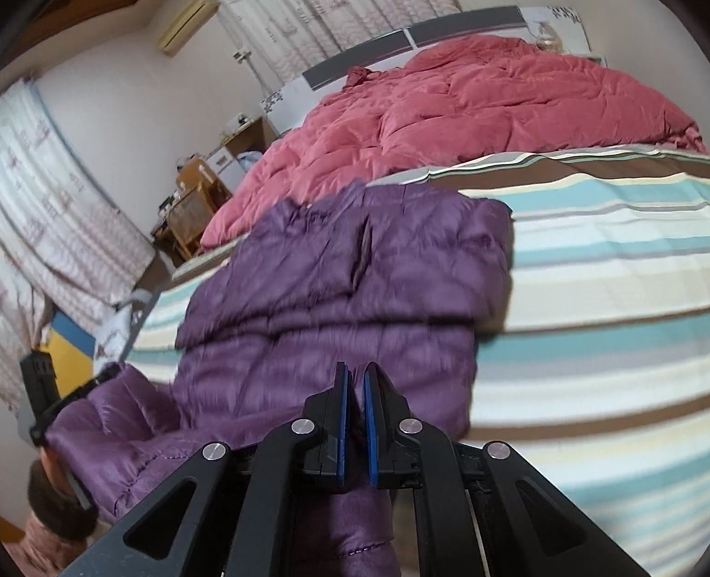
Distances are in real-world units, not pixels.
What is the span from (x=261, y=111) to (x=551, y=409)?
2.94 metres

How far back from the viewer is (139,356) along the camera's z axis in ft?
1.91

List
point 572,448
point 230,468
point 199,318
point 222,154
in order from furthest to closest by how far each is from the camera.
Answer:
point 222,154
point 199,318
point 572,448
point 230,468

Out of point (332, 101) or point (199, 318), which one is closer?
point (199, 318)

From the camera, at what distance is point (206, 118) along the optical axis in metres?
2.26

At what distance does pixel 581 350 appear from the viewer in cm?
16.9

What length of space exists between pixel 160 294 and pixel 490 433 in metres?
0.97

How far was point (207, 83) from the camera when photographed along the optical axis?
80.95 inches

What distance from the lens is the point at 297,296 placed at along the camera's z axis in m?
0.30

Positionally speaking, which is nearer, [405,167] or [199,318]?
[199,318]

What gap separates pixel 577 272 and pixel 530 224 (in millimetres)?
84

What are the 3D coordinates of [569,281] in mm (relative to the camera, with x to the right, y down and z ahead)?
(198, -9, 209)

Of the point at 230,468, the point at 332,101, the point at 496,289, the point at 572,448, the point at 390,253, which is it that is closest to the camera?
the point at 230,468

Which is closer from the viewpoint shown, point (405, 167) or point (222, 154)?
point (405, 167)

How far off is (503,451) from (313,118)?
1.53 metres

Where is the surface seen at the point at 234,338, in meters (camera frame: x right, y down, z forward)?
(-0.158, 0.064, 0.347)

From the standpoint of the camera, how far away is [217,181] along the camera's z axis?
1886 millimetres

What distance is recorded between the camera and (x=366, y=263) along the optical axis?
307mm

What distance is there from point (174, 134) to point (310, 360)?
278.7cm

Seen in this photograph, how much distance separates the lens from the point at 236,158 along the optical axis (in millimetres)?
2125

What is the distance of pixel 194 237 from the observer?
1.55 meters

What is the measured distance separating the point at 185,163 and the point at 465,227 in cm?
260.8

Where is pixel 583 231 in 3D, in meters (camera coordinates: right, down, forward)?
(0.244, -0.065, 0.228)
